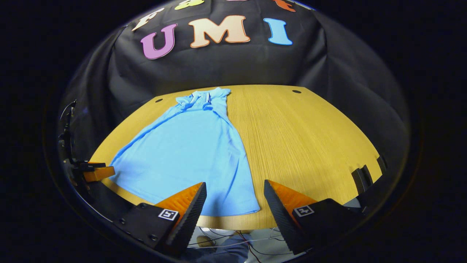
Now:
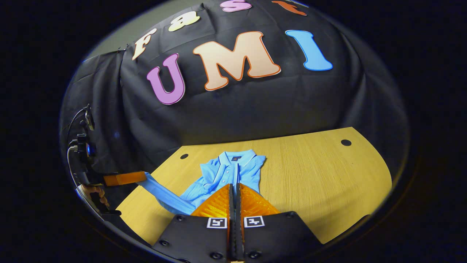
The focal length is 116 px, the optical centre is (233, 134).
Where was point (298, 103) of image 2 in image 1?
[259, 62]
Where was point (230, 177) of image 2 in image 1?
[203, 100]
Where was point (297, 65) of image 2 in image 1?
[263, 39]
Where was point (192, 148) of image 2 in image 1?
[166, 95]
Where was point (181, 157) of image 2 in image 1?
[155, 102]
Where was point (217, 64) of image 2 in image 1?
[204, 32]
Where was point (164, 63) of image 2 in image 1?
[162, 30]
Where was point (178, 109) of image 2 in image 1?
[161, 61]
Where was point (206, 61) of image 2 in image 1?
[196, 29]
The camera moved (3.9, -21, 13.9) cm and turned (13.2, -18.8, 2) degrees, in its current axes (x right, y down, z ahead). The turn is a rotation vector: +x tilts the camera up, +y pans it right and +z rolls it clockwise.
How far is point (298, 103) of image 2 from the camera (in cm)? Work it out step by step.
Match in image 1: (259, 62)
Lens distortion: too large to triangulate
Depth by eye ≈ 44.9 cm
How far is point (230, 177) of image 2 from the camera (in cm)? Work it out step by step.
Match in image 1: (203, 100)
Lens distortion: too large to triangulate
Depth by eye ≈ 36.1 cm
